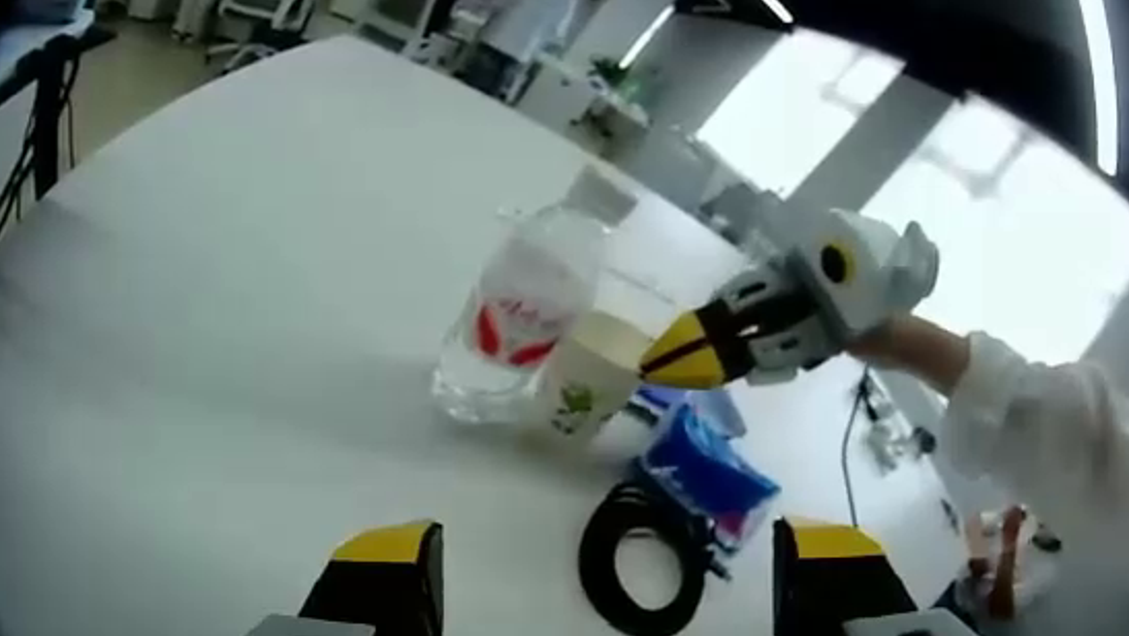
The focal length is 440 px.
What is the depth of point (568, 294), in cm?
22.1
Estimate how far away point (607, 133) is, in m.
4.221
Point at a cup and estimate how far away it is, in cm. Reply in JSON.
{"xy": [589, 372], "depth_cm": 27.0}
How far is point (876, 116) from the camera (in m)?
2.545
